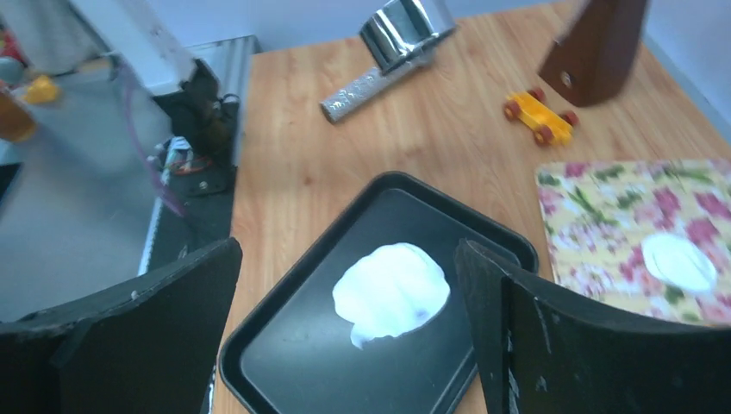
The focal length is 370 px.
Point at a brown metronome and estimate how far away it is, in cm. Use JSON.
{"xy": [587, 65], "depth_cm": 52.6}
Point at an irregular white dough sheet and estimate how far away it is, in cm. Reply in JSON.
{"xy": [391, 289], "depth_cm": 45.5}
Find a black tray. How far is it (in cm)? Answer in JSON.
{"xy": [296, 370], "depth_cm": 42.1}
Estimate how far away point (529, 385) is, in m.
0.088
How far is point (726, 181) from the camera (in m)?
0.466
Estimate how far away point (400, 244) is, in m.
0.486
